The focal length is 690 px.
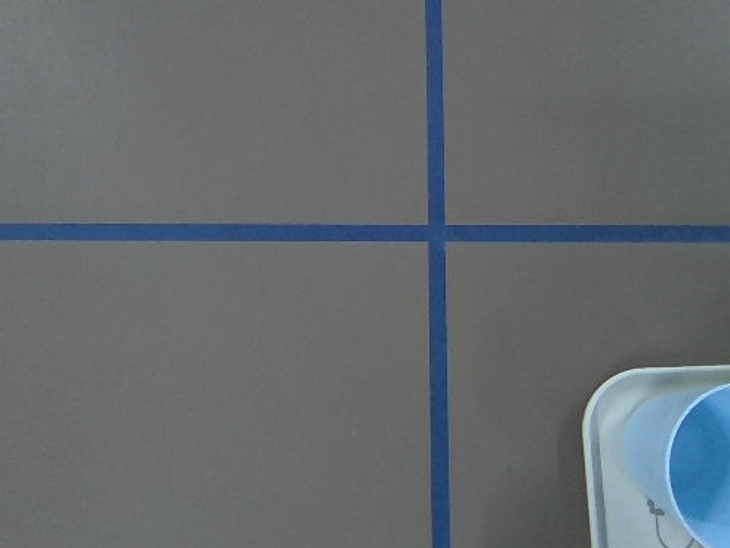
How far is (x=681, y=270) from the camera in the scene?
39.5cm

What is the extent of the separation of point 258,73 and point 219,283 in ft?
0.420

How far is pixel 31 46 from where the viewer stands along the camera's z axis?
1.348 feet

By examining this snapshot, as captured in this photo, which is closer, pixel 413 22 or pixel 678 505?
pixel 678 505

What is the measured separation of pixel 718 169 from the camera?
40.2 cm

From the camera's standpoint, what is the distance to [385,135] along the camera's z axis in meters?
0.404

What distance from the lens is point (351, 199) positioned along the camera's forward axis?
40.0cm

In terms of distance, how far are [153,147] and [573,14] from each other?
0.265m

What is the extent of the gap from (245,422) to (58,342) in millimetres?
115

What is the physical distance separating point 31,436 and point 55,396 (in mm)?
25

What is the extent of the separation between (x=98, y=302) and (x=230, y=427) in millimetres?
103

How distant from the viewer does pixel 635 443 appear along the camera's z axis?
350 millimetres

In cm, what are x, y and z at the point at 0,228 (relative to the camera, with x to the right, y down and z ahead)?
(-21.1, -2.6, 39.8)

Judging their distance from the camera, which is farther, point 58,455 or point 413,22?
point 413,22

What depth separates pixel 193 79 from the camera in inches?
16.09

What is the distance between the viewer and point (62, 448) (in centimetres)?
38.3

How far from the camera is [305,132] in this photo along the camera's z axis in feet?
1.327

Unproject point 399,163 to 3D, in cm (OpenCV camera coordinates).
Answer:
(2.0, -6.5, 40.2)

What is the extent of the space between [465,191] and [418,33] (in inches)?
4.00

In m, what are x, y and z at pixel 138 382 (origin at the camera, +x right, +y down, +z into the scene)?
(-0.127, 0.061, 0.387)
